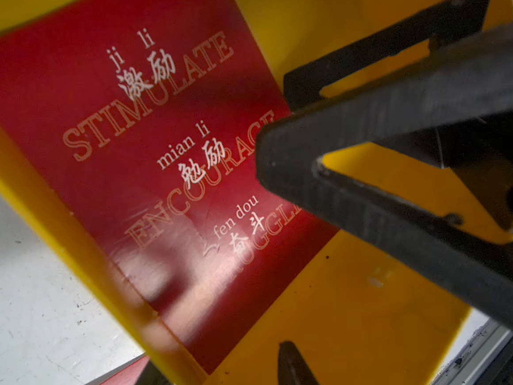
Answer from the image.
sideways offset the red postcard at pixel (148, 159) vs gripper left: 2.6 centimeters
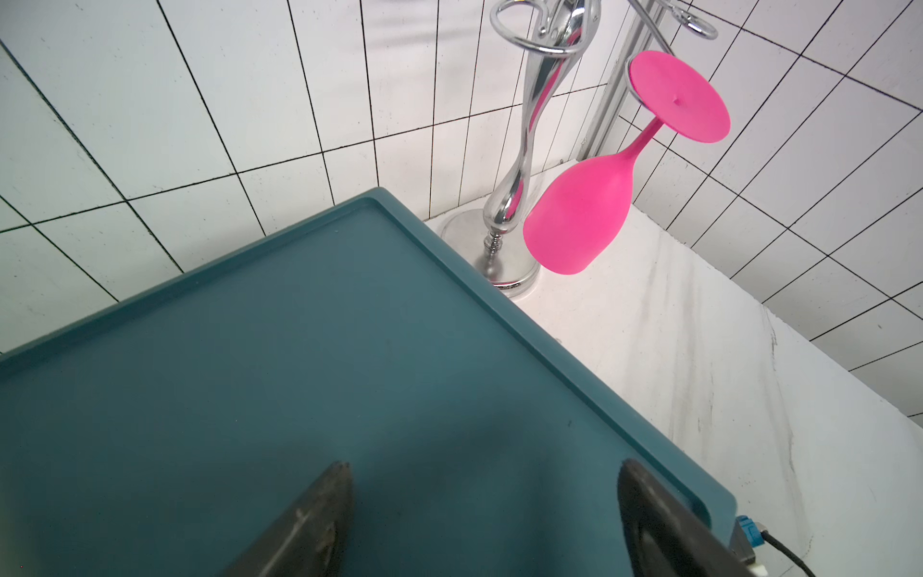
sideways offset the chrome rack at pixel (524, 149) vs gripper right: 5.0 centimeters
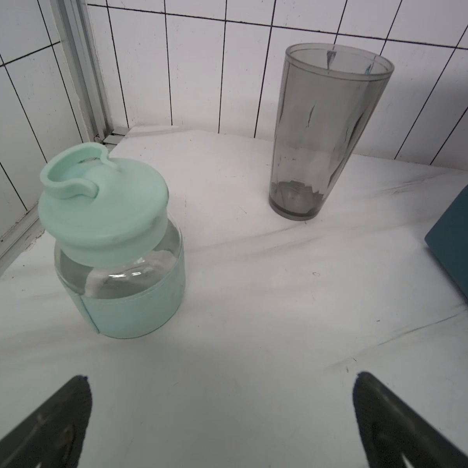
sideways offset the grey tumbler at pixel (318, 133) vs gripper right: 8.3 centimeters
